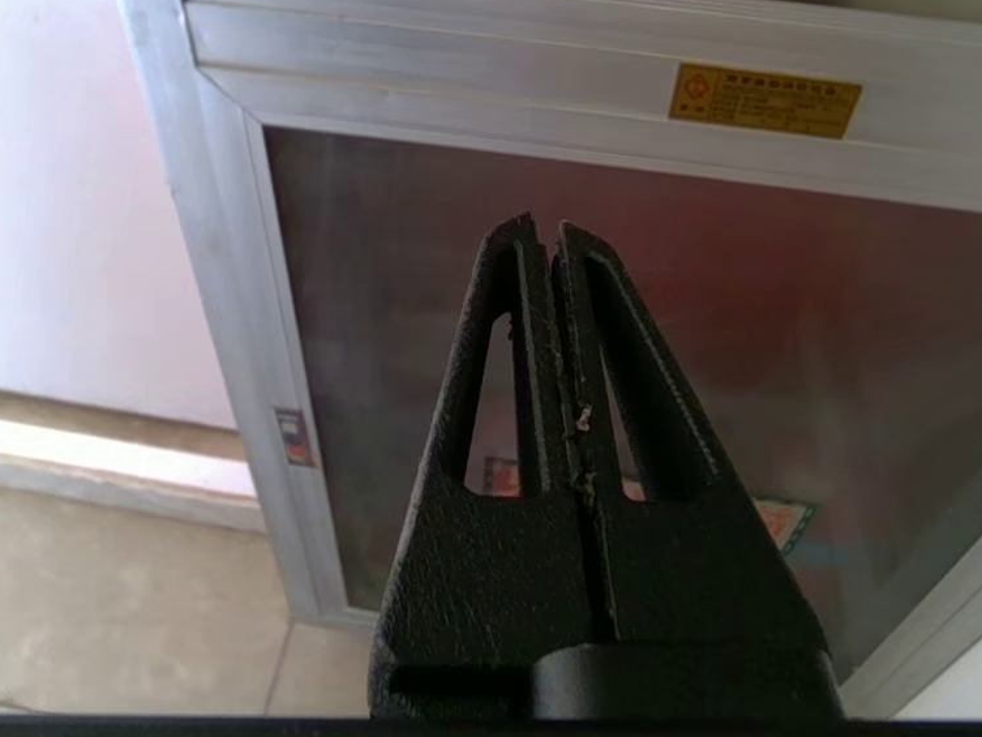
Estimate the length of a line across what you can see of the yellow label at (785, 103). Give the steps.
Physical size ≈ 8.5 cm
Endpoints: (673, 90), (853, 112)
Size in pixels = √((853 − 673)² + (112 − 90)²) = 181 px
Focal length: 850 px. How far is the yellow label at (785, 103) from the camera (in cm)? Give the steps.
Distance from the camera = focal length × physical size ÷ size in pixels = 850 × 8.5 ÷ 181 = 39.9 cm
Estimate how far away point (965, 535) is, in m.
0.612
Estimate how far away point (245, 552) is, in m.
1.189
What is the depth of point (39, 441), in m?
1.152
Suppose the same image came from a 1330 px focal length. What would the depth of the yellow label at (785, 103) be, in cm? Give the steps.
Distance from the camera = focal length × physical size ÷ size in pixels = 1330 × 8.5 ÷ 181 = 62.5 cm
